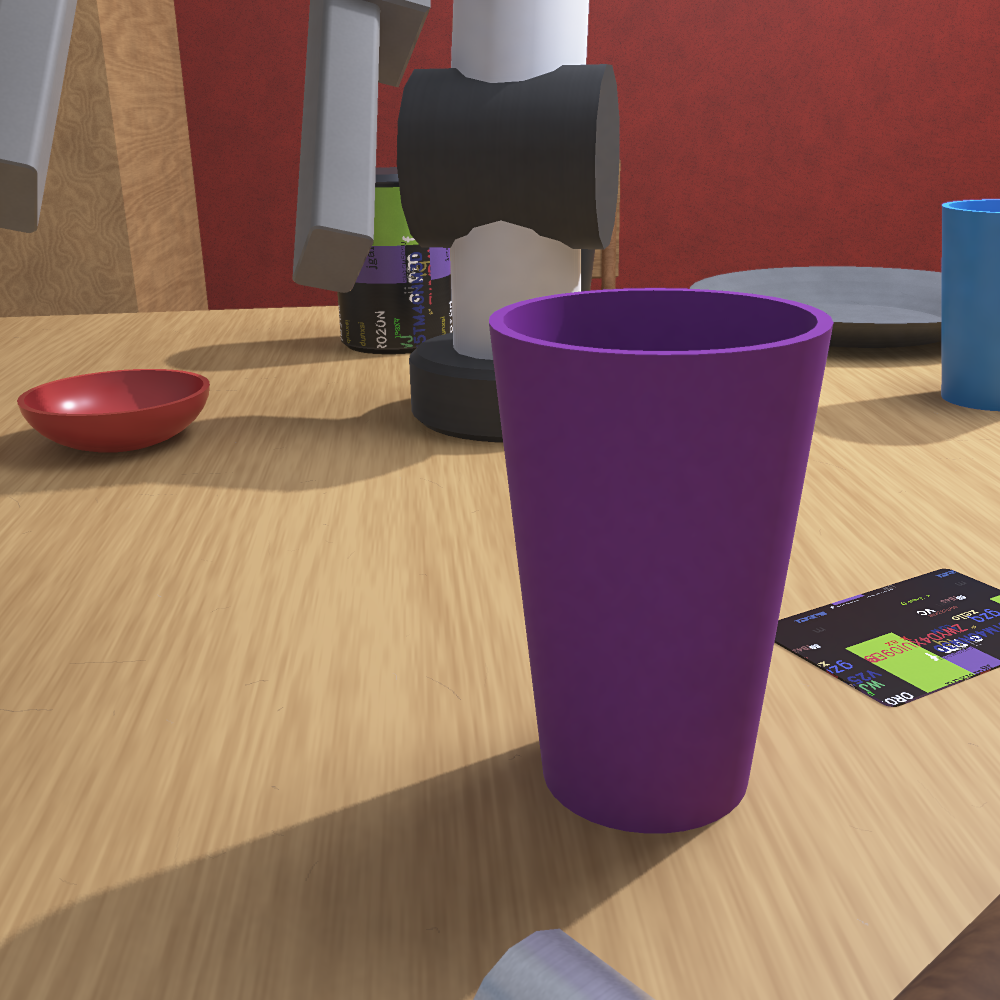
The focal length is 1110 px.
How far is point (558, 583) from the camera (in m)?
0.230
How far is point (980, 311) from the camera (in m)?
0.541
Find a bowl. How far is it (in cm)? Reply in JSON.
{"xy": [115, 398], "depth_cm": 56.7}
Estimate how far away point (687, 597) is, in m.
0.222
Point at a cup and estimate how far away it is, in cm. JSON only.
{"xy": [654, 533], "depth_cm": 21.5}
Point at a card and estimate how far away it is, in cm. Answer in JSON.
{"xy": [902, 636], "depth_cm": 33.2}
